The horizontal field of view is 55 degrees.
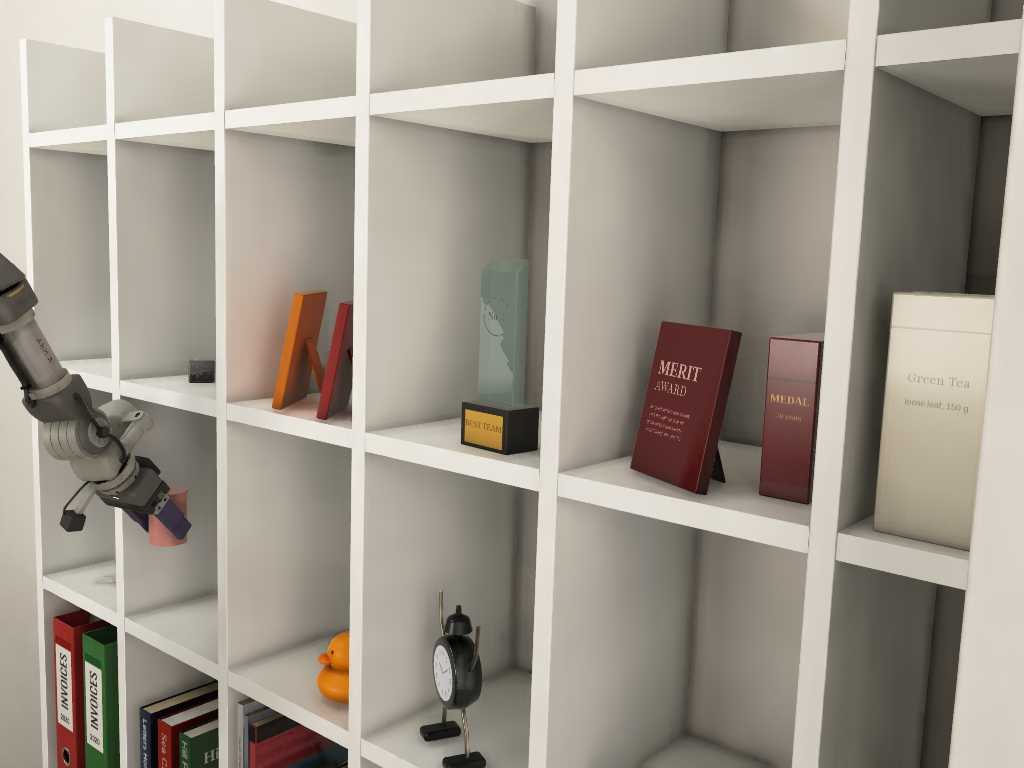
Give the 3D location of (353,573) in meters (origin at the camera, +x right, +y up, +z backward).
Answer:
(-0.197, -0.236, -1.217)

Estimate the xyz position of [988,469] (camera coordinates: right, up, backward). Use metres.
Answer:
(0.286, -0.051, -0.586)

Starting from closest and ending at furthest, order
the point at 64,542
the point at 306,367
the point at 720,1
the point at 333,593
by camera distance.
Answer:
the point at 720,1, the point at 306,367, the point at 333,593, the point at 64,542

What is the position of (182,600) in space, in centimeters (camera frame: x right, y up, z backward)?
(-56.8, -37.3, -168.5)

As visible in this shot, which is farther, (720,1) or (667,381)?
(720,1)

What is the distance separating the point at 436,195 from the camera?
4.040ft

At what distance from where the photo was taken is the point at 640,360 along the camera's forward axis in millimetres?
1093

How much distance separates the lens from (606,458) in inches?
41.82

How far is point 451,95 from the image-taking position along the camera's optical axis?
1.049m

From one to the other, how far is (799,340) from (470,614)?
684mm

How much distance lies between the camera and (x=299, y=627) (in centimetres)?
151.3

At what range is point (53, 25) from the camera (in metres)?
2.211

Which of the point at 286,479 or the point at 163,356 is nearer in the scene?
the point at 286,479

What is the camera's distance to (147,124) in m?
1.441

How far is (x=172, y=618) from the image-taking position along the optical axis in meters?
1.607

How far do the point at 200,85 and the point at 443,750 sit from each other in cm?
110.8

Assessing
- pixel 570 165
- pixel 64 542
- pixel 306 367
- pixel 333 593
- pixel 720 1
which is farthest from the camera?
pixel 64 542

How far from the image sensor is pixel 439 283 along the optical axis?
1253 millimetres

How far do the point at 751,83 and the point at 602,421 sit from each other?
378 millimetres

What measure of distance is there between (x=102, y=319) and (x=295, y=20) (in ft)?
2.448

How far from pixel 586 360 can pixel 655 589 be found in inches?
13.01

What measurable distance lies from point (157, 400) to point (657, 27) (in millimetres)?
916

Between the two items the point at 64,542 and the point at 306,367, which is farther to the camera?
the point at 64,542
